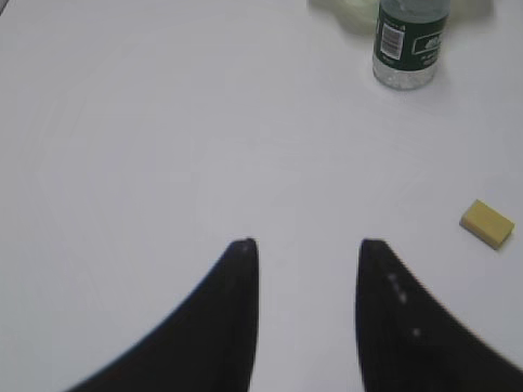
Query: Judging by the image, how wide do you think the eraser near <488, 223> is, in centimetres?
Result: About 2.3 centimetres across.
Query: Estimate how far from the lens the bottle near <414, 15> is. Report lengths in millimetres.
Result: It's about 429 millimetres away.
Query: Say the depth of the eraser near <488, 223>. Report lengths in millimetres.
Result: The eraser near <488, 223> sits about 385 millimetres away.
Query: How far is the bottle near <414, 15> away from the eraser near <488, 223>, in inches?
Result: ~6.7 inches
